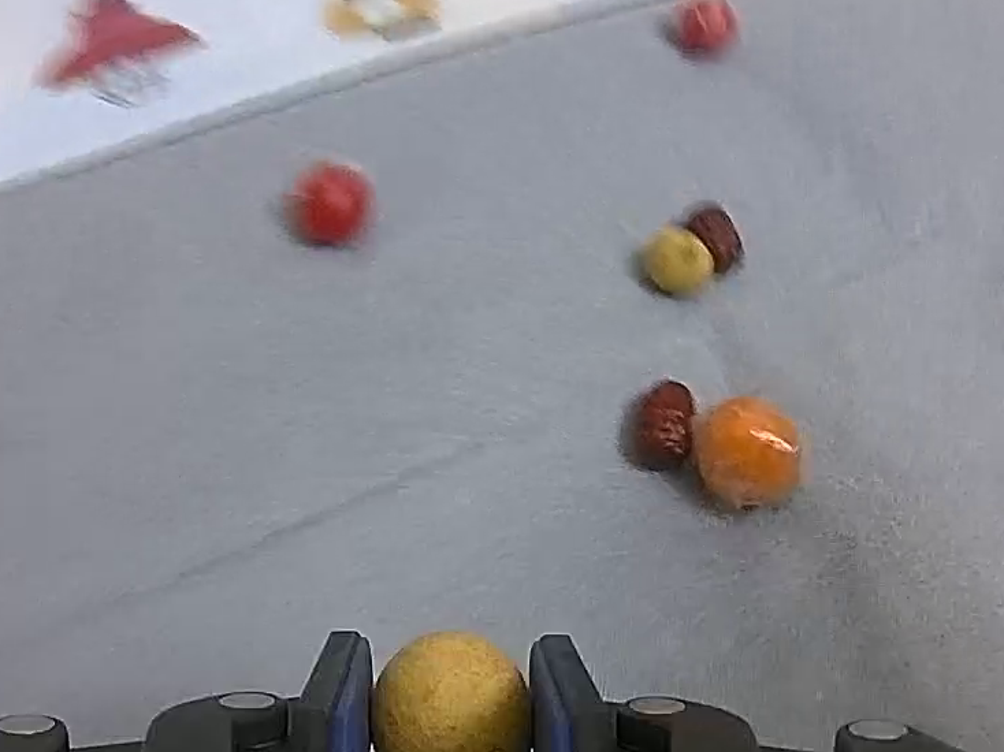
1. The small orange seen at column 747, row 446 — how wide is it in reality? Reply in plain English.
Something like 3.6 centimeters.
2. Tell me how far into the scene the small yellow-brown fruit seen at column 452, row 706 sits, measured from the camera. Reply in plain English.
Close to 12.6 centimeters.
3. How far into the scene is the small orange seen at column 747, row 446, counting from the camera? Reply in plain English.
33.2 centimeters.
